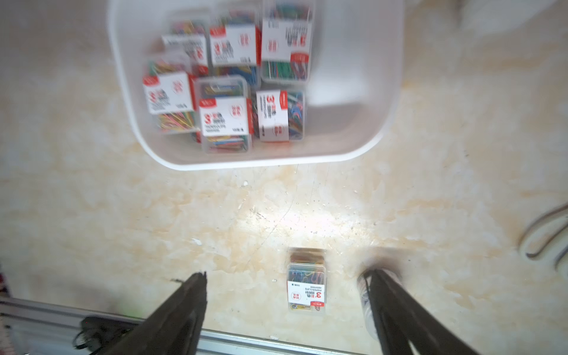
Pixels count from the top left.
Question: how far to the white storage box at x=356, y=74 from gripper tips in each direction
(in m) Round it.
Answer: right 0.07 meters, up 0.08 meters and forward 0.17 meters

